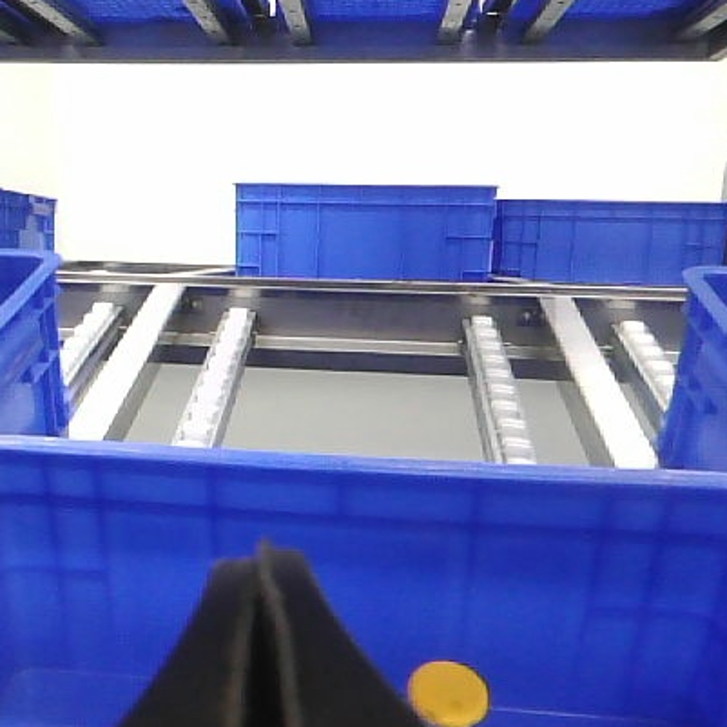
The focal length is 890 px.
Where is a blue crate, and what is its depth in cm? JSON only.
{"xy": [301, 231], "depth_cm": 147.8}
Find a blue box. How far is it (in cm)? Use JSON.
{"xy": [550, 240], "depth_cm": 176.5}
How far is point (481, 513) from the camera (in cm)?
46.8
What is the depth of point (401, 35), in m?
1.932
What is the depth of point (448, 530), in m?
0.474
